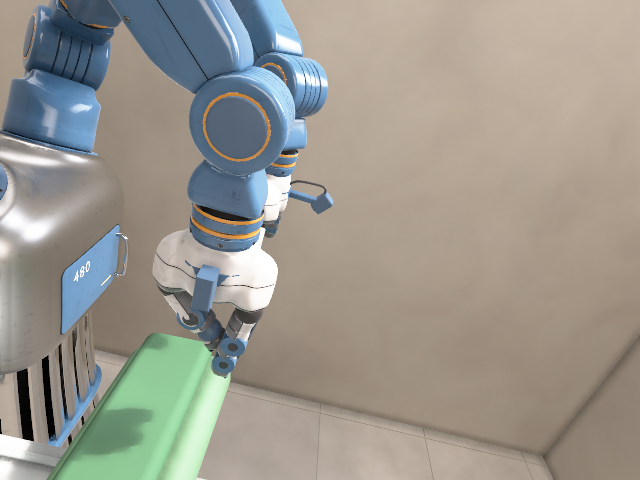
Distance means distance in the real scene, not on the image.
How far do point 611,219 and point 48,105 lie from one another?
1511 mm

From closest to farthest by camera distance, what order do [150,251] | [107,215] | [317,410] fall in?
[107,215], [150,251], [317,410]

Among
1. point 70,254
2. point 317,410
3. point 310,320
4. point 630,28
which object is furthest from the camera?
point 317,410

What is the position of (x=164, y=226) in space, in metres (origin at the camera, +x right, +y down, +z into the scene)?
(-0.520, -0.045, 1.415)

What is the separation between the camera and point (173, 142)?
1285mm

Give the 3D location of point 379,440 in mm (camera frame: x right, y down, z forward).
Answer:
(235, 791, 1669)

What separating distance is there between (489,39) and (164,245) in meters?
1.10

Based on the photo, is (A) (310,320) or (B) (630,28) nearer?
(B) (630,28)

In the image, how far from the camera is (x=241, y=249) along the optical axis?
0.35 m

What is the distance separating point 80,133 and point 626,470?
188.0cm

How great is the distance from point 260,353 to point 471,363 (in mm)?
812

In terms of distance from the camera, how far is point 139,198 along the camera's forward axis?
4.506 feet

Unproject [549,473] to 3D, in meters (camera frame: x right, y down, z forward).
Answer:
(0.955, 0.971, 1.759)

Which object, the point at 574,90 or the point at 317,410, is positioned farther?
the point at 317,410

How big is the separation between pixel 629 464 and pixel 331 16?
1.72 meters

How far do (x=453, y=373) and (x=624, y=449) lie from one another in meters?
0.60

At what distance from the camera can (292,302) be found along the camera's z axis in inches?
60.20

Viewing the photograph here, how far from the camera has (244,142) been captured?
0.29 metres

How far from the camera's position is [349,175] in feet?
4.29

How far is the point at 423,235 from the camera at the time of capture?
1.39m

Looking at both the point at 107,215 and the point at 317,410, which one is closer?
the point at 107,215

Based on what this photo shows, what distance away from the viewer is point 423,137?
1244 mm

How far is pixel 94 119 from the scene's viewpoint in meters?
0.75
